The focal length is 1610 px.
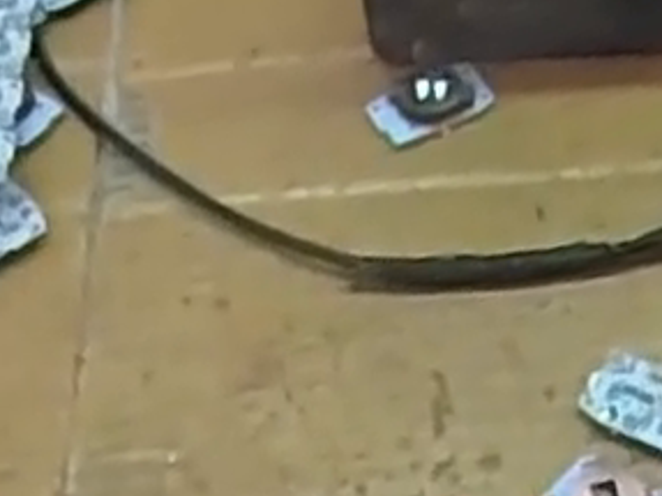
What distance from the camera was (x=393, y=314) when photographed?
373 millimetres

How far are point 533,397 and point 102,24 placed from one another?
0.539ft

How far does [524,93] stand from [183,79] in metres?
0.090

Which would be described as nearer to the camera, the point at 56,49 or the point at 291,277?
the point at 291,277

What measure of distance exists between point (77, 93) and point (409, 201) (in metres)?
0.096

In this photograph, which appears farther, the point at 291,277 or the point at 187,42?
the point at 187,42

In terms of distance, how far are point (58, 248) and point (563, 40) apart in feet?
0.448

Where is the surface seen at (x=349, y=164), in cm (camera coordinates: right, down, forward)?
(0.5, -2.1, 39.7)

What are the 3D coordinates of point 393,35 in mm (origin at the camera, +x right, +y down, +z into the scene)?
(16, -54, 405)

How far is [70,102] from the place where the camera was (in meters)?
0.420

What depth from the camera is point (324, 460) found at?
352 mm

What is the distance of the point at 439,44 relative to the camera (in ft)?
1.334

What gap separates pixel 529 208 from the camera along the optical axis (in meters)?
0.384

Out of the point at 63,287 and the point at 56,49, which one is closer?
the point at 63,287

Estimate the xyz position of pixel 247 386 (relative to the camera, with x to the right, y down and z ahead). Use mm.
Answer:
(-19, 31, 364)

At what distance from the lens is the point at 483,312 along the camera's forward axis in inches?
14.61

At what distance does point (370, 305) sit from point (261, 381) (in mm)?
32

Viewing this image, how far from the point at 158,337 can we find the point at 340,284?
0.145 feet

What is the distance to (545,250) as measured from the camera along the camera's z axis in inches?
14.44

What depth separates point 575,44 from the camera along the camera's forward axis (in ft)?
1.334

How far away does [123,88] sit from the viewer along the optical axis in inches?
16.65
